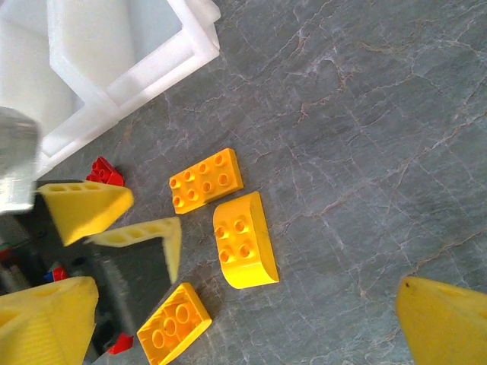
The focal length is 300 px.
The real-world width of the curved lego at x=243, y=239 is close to 36 mm.
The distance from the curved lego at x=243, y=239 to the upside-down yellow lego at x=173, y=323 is 88 mm.
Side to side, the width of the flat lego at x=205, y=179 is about 33 mm.
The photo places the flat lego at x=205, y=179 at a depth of 230 mm.
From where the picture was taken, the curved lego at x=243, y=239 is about 194 mm away.
